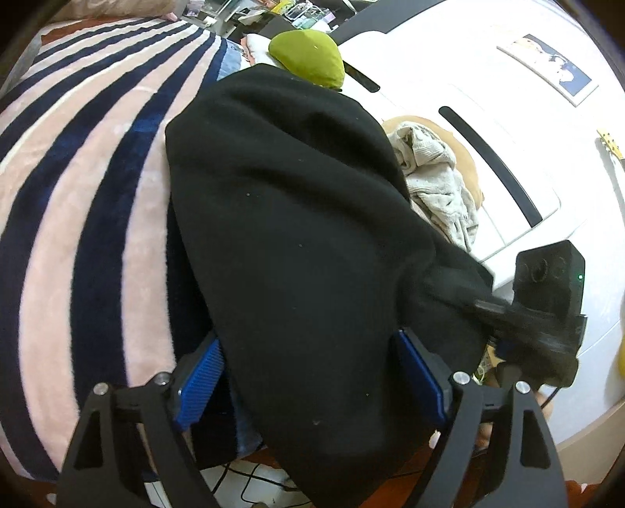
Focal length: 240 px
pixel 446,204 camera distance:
402 mm
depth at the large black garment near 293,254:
117 mm
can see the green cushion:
Yes
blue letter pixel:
Not in the image
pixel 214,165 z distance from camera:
130 mm
